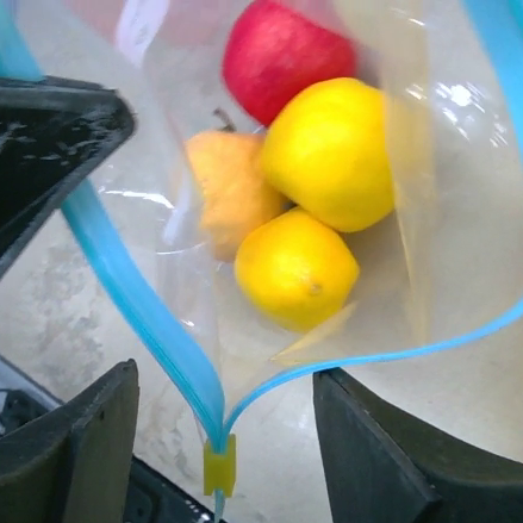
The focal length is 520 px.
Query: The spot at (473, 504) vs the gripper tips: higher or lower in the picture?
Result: lower
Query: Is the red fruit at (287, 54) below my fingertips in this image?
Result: no
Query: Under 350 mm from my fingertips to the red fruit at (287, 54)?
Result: yes
